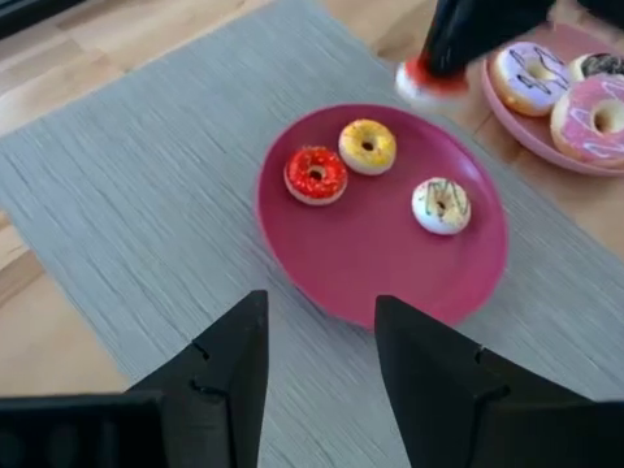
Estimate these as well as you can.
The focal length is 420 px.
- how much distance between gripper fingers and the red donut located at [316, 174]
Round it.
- 0.25 meters
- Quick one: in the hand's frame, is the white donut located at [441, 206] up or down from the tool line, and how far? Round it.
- down: 0.04 meters
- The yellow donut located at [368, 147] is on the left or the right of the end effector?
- right
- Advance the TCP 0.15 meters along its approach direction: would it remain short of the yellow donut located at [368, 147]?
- yep
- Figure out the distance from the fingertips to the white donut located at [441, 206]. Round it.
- 0.27 meters
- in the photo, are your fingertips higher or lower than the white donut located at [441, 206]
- lower
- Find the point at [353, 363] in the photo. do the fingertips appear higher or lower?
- higher
